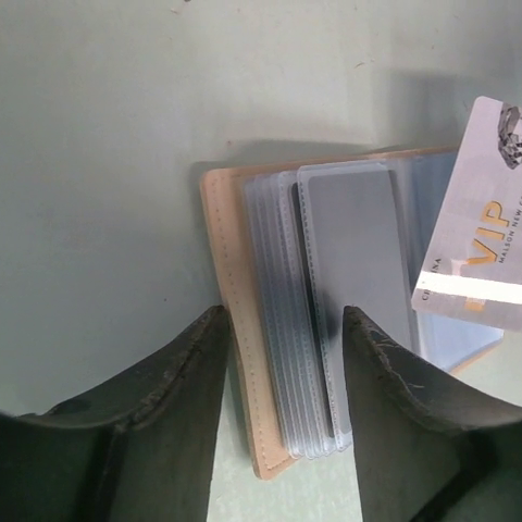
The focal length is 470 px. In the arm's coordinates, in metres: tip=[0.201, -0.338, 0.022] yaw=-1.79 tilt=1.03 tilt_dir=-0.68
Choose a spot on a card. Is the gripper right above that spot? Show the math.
Card: at (505, 211)
Spot straight below the gripper: (283, 318)
Gap right in the picture ≈ 0.090 m
Gap up in the picture ≈ 0.036 m
Picture right, in the arm's axes = (cos(yaw), sin(yaw)) = (cos(-1.79), sin(-1.79)) = (-0.217, -0.976)
Picture up, in the arm's axes = (-sin(yaw), cos(yaw)) = (0.976, -0.217)
Move = gap right × picture right + gap up × picture up = 0.090 × (-0.217, -0.976) + 0.036 × (0.976, -0.217) = (0.016, -0.096) m
Goal = tip + move = (0.201, -0.338) + (0.016, -0.096) = (0.217, -0.434) m
Length of the move = √(0.016² + (-0.096)²) = 0.097 m
Lined up (within 0.02 m)? 0.097 ≥ 0.02, so no
